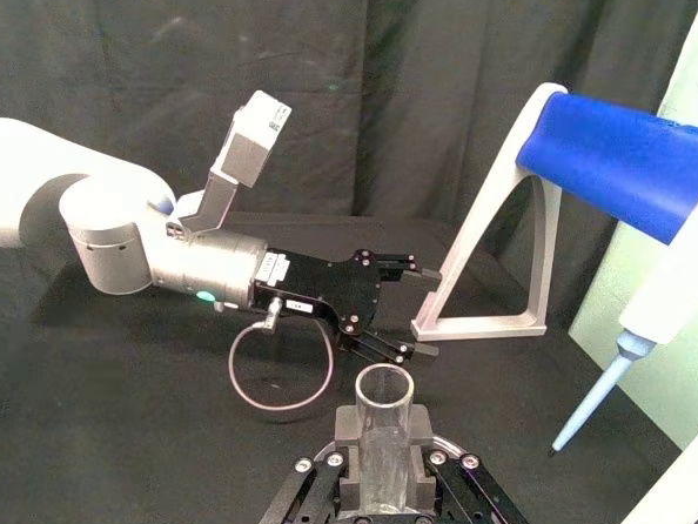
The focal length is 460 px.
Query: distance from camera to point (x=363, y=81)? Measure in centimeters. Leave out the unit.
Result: 73
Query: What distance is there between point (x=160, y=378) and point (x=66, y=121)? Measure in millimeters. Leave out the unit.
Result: 517
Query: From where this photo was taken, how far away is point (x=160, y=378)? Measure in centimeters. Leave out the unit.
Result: 42
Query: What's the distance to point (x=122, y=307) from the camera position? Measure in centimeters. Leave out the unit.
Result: 51
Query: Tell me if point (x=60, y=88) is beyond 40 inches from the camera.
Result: no
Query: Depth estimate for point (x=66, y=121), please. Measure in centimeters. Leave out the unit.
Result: 72
